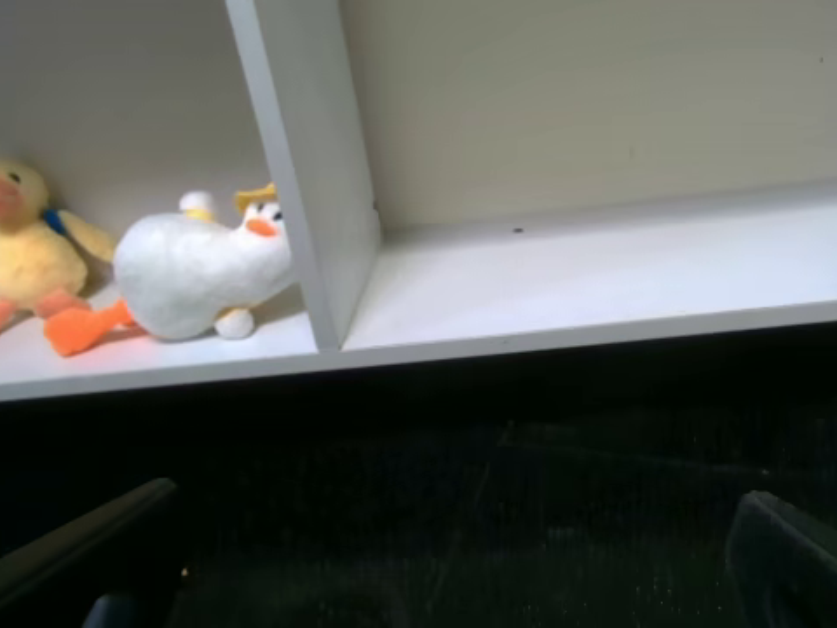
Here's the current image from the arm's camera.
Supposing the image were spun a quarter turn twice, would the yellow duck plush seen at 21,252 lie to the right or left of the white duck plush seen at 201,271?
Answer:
Right.
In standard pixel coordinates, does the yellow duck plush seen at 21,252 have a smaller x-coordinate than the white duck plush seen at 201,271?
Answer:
Yes.
